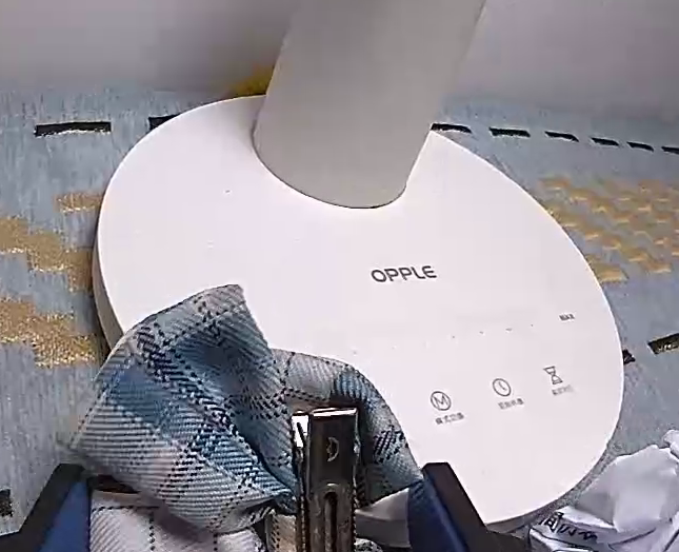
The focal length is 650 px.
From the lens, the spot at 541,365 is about 170 millimeters away.
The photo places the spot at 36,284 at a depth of 152 millimeters.
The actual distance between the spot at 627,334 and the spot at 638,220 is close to 90 millimeters.
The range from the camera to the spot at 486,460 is 141 millimeters.
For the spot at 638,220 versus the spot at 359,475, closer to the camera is the spot at 359,475.
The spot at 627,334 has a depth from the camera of 223 millimeters.
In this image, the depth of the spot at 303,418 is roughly 114 millimeters.
